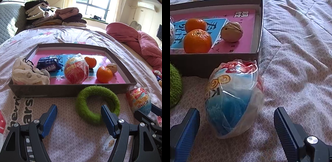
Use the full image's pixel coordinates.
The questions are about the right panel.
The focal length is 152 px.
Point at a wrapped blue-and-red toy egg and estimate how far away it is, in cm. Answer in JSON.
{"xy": [233, 98], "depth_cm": 10.0}
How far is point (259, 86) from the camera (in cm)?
11.5
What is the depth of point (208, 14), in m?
0.33
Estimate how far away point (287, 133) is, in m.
0.09
